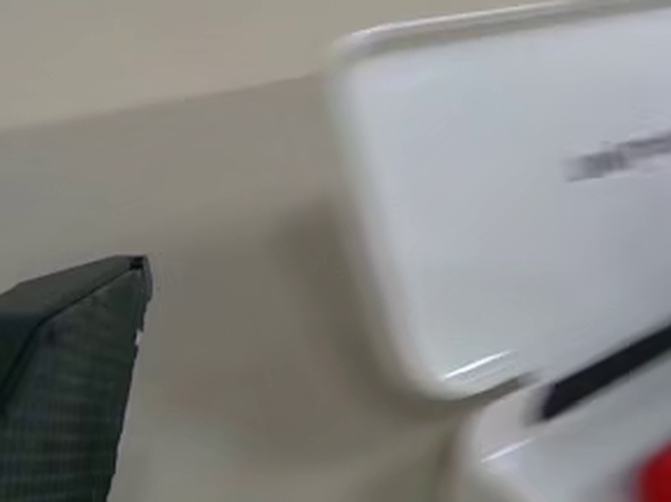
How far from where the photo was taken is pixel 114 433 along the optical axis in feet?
0.30

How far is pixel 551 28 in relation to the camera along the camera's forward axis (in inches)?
8.81

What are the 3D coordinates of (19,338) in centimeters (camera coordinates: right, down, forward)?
(-2.5, 0.7, 7.5)

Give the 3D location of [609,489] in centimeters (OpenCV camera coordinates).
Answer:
(5.9, 5.1, 19.4)

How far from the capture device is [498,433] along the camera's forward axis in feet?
0.65

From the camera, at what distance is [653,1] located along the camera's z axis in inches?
9.46

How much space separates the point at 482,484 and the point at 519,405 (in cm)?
2.6

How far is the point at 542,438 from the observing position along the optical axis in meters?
0.20

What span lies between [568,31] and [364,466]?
0.12 m

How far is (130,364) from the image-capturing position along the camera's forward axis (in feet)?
0.33

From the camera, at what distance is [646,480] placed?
0.19 meters

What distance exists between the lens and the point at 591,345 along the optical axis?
220mm

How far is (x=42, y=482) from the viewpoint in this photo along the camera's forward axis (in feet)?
0.24

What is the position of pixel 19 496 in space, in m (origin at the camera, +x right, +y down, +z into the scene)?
(-0.023, 0.018, 0.069)
